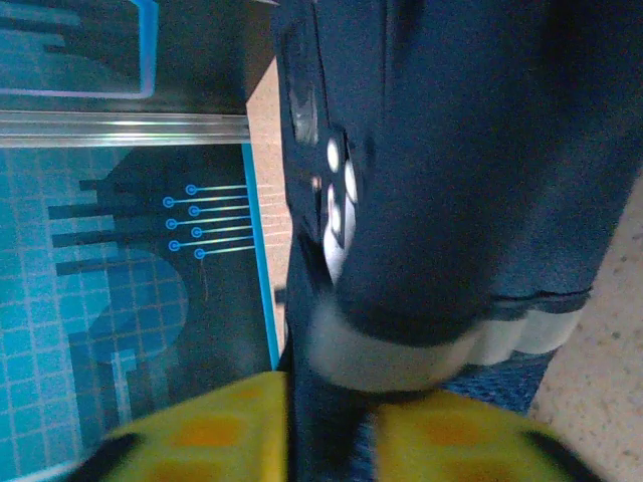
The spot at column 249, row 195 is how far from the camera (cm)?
70.1 cm.

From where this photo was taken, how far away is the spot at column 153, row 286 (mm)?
631 mm.

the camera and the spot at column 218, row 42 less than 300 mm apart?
No.

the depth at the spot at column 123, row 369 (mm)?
606 mm.

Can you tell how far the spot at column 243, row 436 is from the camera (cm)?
6.3 cm.

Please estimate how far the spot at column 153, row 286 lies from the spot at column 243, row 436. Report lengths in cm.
62.6 cm.

